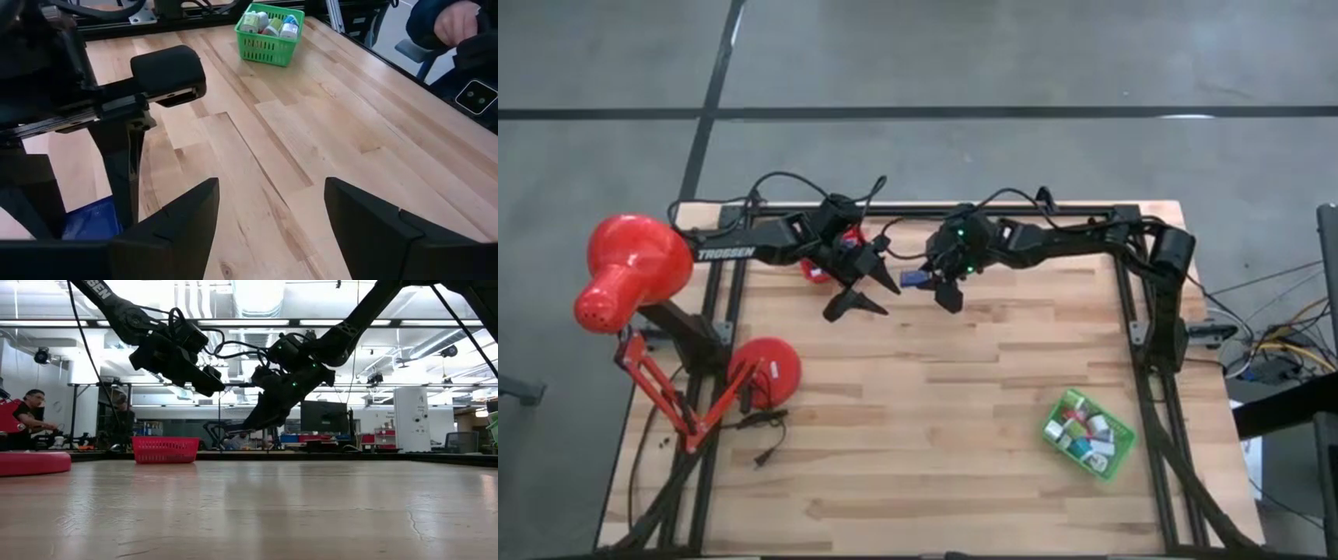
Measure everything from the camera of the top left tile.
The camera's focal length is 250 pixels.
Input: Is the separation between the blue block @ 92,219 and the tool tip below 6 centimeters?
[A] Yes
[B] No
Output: B
